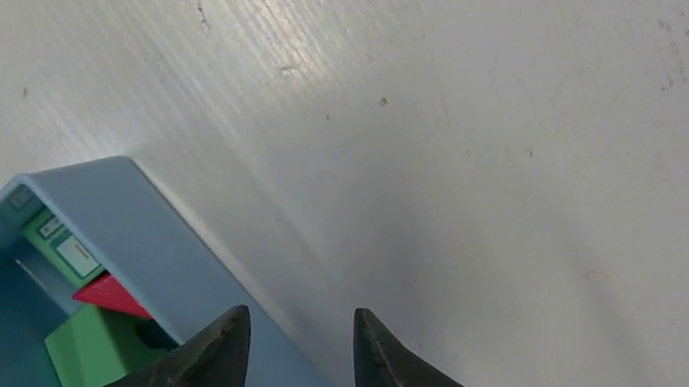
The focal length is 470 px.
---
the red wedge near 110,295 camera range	6.8 inches
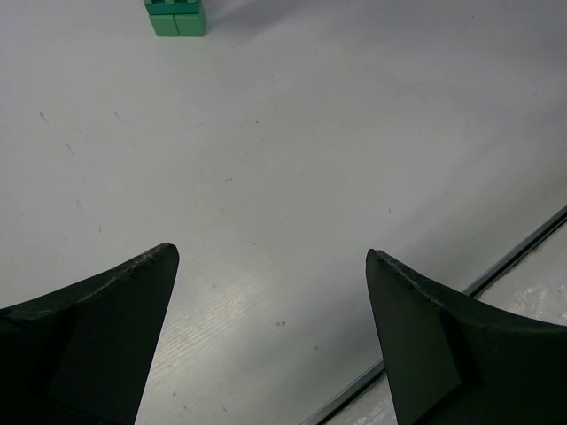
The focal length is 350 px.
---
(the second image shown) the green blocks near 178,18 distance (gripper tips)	14.7 inches
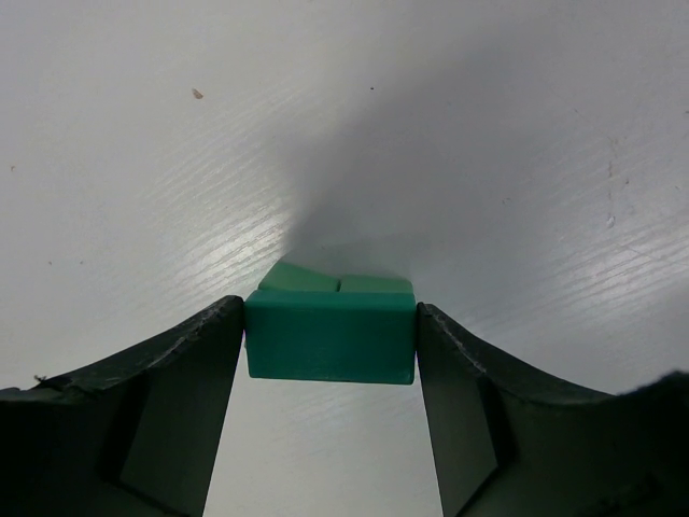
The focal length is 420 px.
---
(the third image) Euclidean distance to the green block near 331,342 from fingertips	0.5 inches
